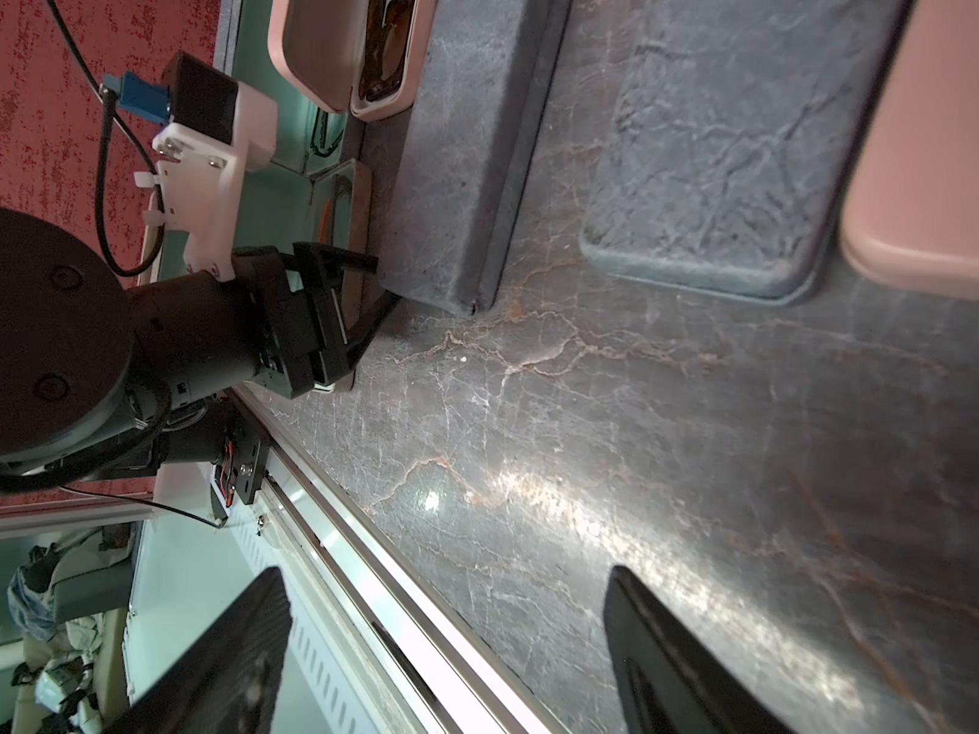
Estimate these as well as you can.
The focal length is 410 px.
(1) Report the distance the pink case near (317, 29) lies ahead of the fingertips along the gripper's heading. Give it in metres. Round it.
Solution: 0.27 m.
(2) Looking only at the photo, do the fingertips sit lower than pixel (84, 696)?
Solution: No.
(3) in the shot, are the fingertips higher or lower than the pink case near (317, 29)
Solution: Lower.
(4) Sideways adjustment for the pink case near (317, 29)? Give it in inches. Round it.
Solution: 3 in left.
